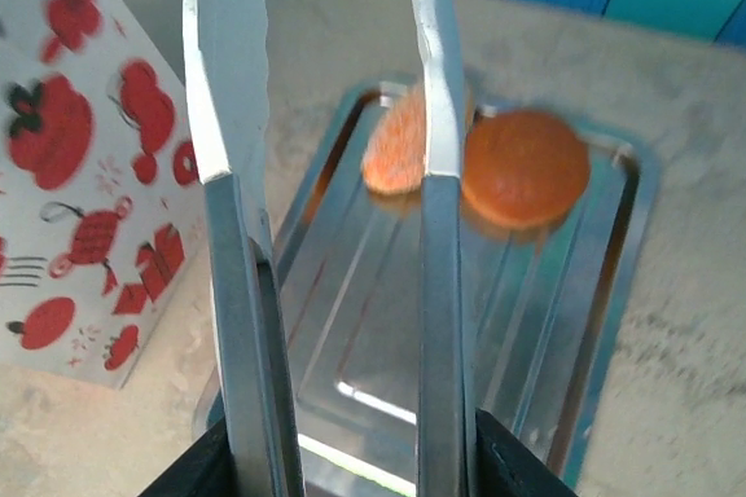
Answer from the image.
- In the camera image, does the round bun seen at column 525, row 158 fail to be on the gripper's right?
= no
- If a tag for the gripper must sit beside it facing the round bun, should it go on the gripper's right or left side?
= right
